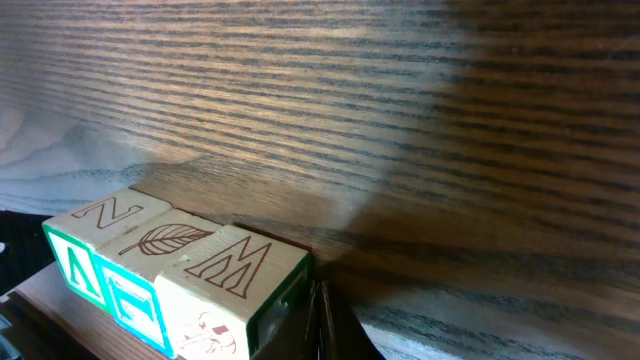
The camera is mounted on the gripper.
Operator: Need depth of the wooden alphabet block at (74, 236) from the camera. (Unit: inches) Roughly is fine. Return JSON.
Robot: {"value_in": 4}
